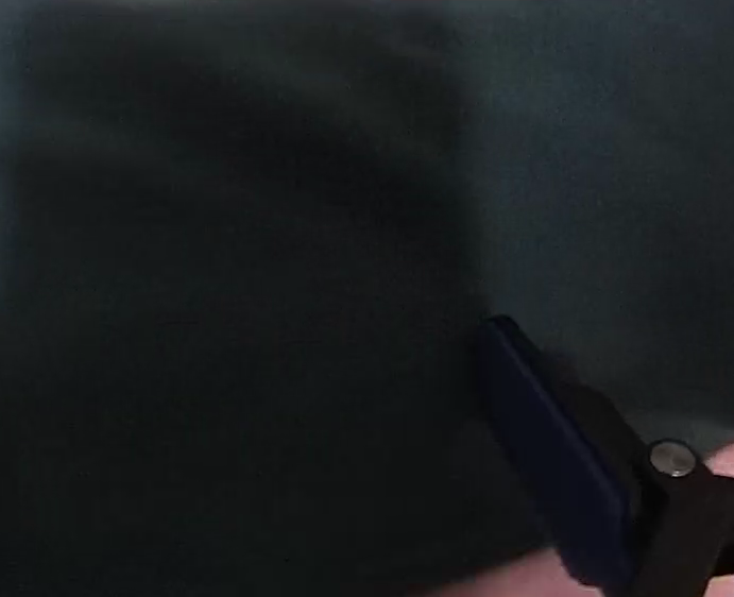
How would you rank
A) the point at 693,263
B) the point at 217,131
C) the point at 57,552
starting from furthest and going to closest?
the point at 693,263 > the point at 217,131 > the point at 57,552

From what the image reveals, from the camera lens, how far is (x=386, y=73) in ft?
0.435

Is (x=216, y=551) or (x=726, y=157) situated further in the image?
(x=726, y=157)

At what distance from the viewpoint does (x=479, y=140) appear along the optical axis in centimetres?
13.6

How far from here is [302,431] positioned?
0.116 meters

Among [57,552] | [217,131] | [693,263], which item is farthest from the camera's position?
[693,263]

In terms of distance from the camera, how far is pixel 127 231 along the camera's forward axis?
0.373 ft

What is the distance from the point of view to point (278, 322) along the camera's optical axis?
0.118 meters

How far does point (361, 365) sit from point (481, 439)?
2.9cm

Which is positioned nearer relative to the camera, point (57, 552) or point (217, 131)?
point (57, 552)

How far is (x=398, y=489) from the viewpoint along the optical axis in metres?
0.119

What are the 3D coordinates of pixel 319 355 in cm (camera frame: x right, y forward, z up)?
(-0.8, 11.9, -1.0)

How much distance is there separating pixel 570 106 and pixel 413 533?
0.328 feet

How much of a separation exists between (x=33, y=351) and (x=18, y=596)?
47 millimetres

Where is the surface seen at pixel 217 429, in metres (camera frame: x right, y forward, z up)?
(-0.025, 0.111, -0.024)

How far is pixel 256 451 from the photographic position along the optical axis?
0.370ft

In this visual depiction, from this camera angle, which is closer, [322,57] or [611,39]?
[322,57]

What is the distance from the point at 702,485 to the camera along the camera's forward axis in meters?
0.079

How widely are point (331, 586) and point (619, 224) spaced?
0.097m

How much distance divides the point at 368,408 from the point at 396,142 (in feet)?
0.173

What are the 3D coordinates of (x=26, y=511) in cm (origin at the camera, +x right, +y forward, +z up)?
(-5.6, 9.9, -4.1)

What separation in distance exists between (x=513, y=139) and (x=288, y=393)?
7.2 cm

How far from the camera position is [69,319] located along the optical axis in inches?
4.26
